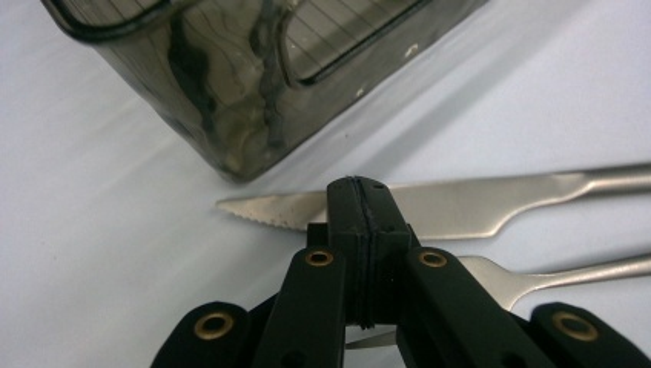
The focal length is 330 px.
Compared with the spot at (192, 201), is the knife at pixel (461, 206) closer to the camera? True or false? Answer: true
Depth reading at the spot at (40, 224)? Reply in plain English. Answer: Somewhere near 137 mm.
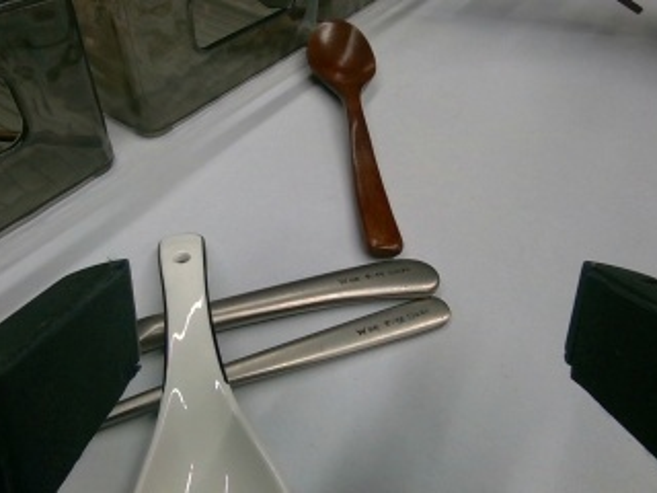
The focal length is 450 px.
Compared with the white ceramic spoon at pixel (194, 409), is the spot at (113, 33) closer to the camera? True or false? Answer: false
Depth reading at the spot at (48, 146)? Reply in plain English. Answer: Somewhere near 167 mm.
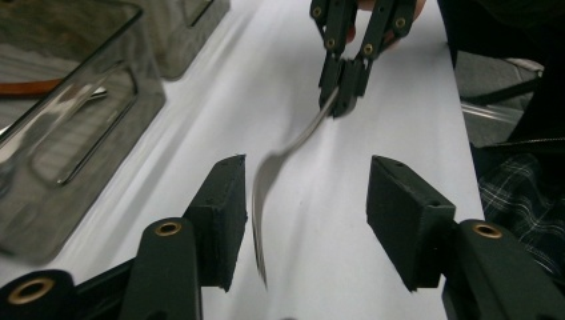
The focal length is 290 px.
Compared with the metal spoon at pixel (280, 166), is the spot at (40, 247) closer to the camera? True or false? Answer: true
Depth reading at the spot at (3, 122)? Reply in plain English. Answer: Somewhere near 218 mm.
